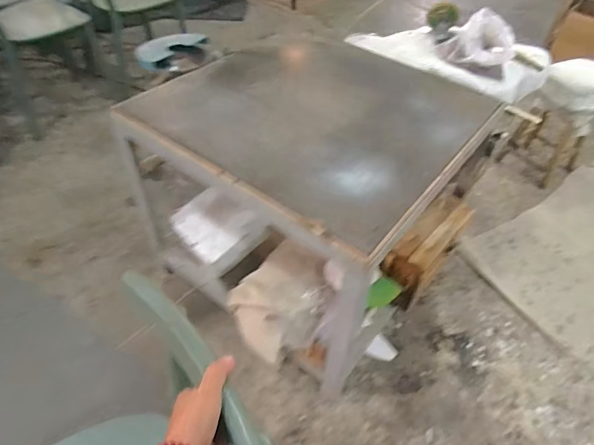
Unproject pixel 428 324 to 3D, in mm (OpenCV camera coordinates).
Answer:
(493, 384, 1564)

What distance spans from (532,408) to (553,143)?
4.559ft

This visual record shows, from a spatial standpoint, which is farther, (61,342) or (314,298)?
(61,342)

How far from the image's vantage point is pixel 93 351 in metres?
1.452

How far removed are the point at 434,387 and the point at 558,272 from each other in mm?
768

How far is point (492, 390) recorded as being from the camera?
136.9cm

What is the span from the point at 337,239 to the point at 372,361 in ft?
2.449

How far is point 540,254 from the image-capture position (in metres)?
1.738

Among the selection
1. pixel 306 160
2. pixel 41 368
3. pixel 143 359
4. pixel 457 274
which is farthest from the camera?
pixel 457 274

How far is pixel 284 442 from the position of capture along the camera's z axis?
3.993 feet

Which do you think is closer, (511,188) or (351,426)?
(351,426)

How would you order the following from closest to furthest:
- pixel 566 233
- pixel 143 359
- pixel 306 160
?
1. pixel 306 160
2. pixel 143 359
3. pixel 566 233

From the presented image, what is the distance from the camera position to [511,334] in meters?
1.533

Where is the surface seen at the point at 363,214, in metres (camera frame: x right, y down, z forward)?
(0.137, -0.016, 0.859)

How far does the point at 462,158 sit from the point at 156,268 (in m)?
1.217

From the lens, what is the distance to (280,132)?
3.554ft

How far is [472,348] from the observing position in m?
1.474

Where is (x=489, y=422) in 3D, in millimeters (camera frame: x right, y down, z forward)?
(601, 623, 1295)

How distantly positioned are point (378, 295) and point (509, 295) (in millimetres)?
665

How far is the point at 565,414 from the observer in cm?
131.7

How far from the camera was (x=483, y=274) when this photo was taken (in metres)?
1.689

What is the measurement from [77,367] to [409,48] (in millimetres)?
1631
